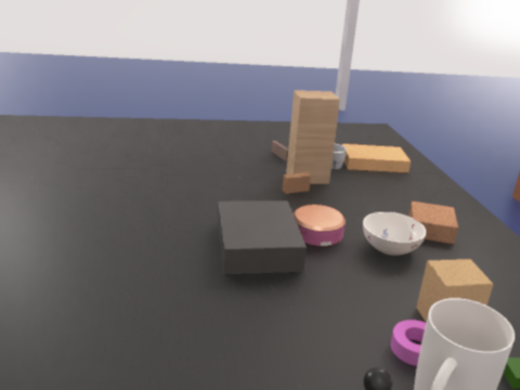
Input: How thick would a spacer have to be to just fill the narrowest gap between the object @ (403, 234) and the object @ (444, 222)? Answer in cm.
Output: 1 cm
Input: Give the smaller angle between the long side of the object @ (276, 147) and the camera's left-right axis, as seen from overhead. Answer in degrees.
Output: 61°
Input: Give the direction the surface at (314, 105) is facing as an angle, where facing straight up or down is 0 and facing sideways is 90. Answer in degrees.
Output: 90°
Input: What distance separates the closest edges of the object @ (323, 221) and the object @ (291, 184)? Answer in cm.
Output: 11 cm
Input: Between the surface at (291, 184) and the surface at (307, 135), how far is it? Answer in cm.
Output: 10 cm
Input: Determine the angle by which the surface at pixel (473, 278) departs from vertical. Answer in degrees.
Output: 89°
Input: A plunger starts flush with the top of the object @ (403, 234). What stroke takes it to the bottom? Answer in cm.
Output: 4 cm
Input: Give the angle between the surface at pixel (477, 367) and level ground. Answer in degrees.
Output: 89°
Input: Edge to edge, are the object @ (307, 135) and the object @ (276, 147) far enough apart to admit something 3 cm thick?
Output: yes
